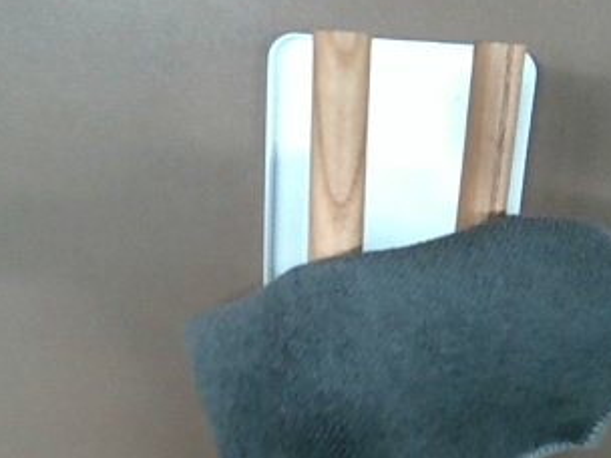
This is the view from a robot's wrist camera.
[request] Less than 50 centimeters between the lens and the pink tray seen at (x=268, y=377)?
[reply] No pink tray in view, so I can't say.
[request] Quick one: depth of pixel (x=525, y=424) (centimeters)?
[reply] Depth: 23.0 centimeters.
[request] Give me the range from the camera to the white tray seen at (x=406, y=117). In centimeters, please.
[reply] Estimated at 31.4 centimeters.
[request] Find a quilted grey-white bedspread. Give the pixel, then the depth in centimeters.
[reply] No quilted grey-white bedspread in view, so I can't say.
